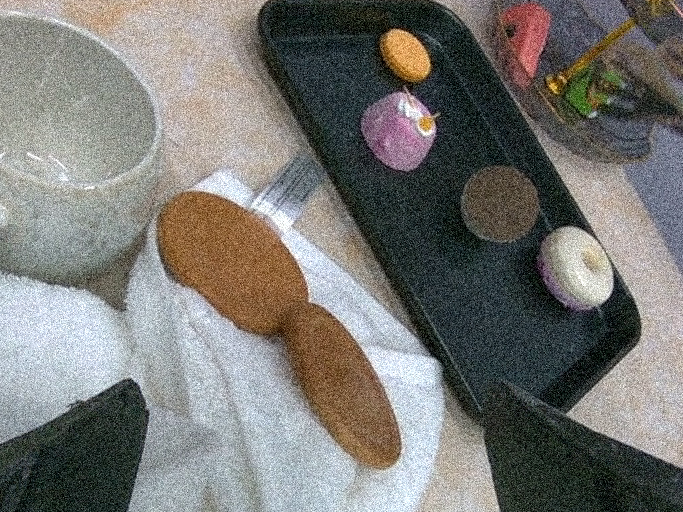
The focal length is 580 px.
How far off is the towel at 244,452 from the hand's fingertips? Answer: 6.0 cm
